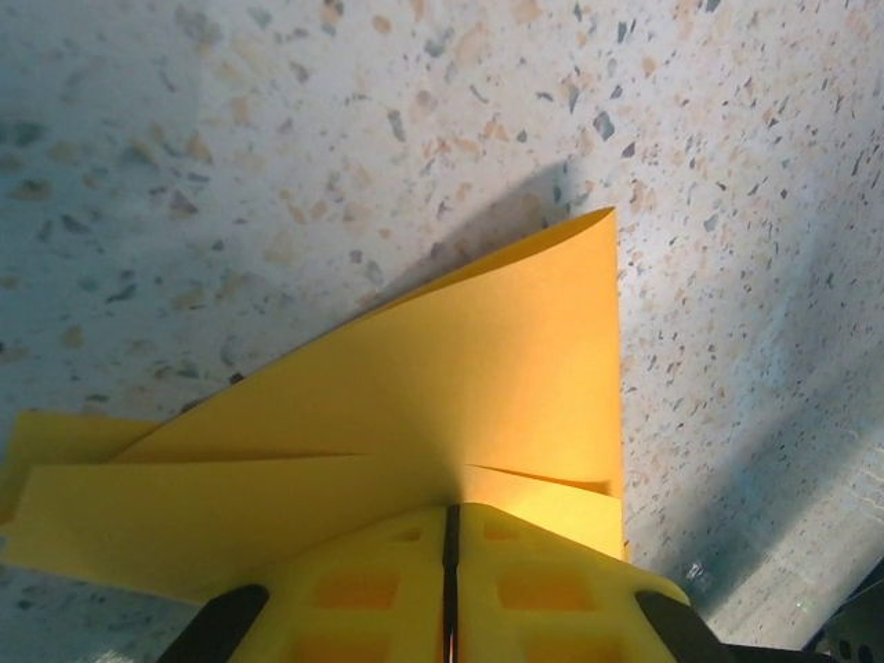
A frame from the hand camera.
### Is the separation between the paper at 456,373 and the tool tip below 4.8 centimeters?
yes

